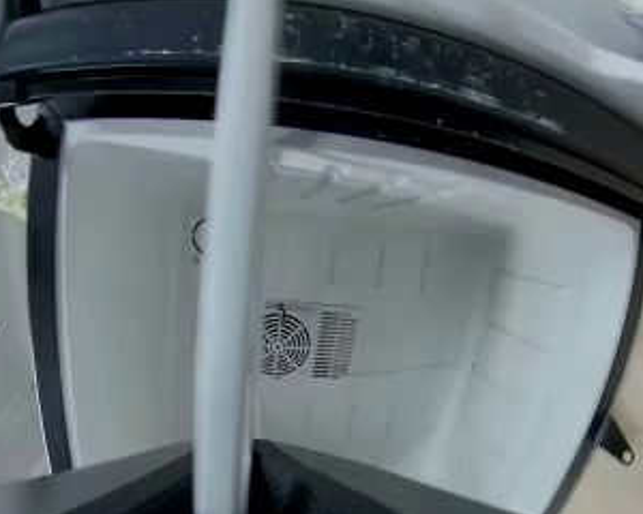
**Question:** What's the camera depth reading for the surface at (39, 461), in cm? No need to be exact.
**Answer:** It's roughly 199 cm from the lens.

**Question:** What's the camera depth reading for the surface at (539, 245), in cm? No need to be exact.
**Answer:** It's roughly 34 cm from the lens.

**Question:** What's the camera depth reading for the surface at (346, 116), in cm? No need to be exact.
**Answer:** It's roughly 17 cm from the lens.

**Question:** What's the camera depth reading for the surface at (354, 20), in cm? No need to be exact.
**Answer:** It's roughly 11 cm from the lens.

